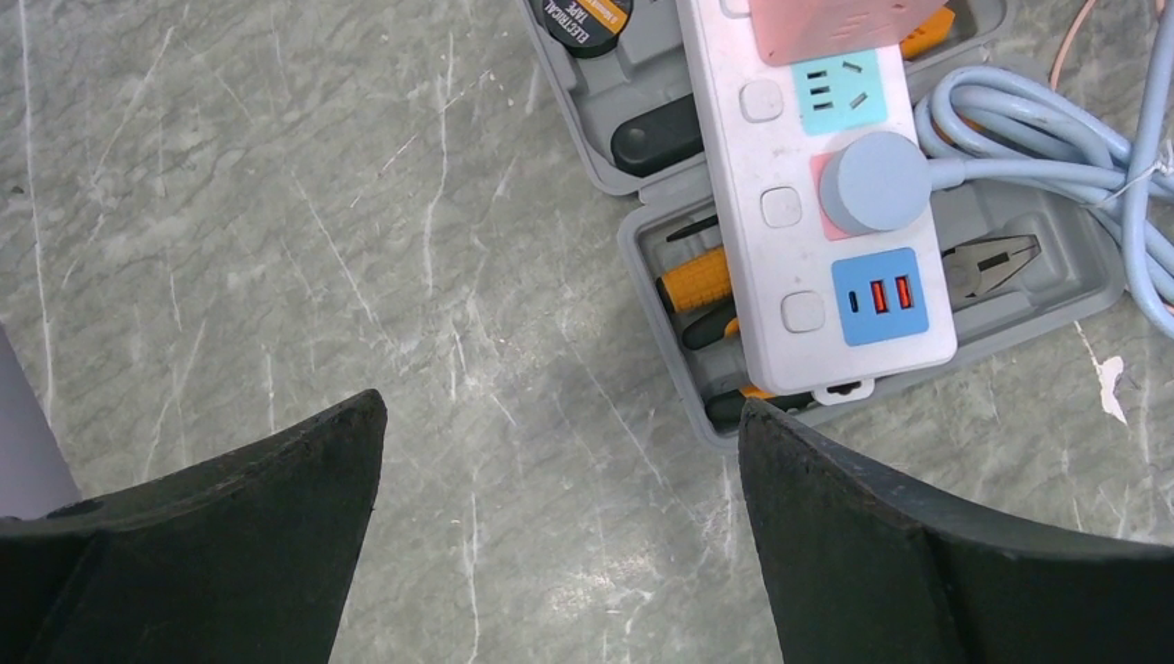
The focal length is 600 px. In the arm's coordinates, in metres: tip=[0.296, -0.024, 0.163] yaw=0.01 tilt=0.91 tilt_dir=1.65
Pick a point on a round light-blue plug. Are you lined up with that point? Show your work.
Round light-blue plug: pixel (874, 183)
Going straight down, the gripper lands at: (599, 377)
Offset right in the picture ≈ 0.104 m
Offset up in the picture ≈ 0.075 m
Picture right, in the arm's axes = (cos(yaw), sin(yaw)) = (cos(0.01), sin(0.01)) = (1.000, 0.010)
Picture up, in the arm's axes = (-sin(yaw), cos(yaw)) = (-0.010, 1.000)
Move = offset right * picture right + offset up * picture up = 0.104 * (1.000, 0.010) + 0.075 * (-0.010, 1.000) = (0.103, 0.076) m
Target = tip + move = (0.296, -0.024) + (0.103, 0.076) = (0.399, 0.052) m
Distance to move = sqrt(0.103^2 + 0.076^2) = 0.128 m
Lined up (within 0.02 m)? 0.128 >= 0.02, so no
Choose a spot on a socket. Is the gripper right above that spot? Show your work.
Socket: pixel (838, 82)
Going straight down, the gripper lands at: (599, 377)
Offset right in the picture ≈ 0.096 m
Offset up in the picture ≈ 0.119 m
Picture right, in the arm's axes = (cos(yaw), sin(yaw)) = (cos(0.01), sin(0.01)) = (1.000, 0.010)
Picture up, in the arm's axes = (-sin(yaw), cos(yaw)) = (-0.010, 1.000)
Move = offset right * picture right + offset up * picture up = 0.096 * (1.000, 0.010) + 0.119 * (-0.010, 1.000) = (0.095, 0.120) m
Target = tip + move = (0.296, -0.024) + (0.095, 0.120) = (0.391, 0.096) m
Distance to move = sqrt(0.095^2 + 0.120^2) = 0.153 m
Lined up (within 0.02 m)? 0.153 >= 0.02, so no
